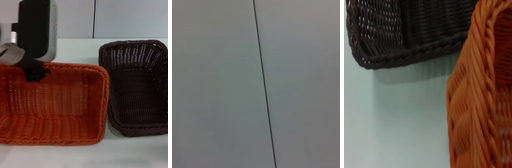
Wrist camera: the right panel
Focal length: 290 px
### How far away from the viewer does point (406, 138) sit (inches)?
Close to 15.9 inches.

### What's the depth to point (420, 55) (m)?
I'd estimate 0.324 metres.

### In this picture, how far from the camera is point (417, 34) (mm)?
419 millimetres.

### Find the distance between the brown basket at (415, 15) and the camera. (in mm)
The camera is 427 millimetres from the brown basket at (415, 15).

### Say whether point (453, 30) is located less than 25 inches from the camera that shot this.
Yes

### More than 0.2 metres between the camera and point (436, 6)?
Yes

